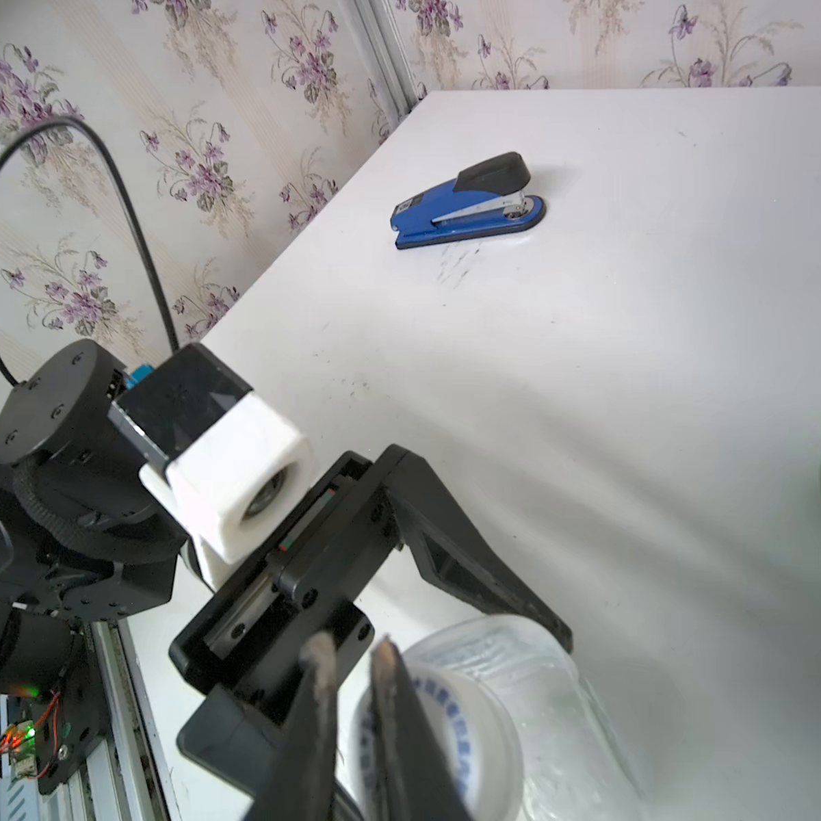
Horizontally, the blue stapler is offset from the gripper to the right.
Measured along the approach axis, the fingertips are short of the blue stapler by 42.0 cm.
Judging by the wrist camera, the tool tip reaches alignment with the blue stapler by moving up.
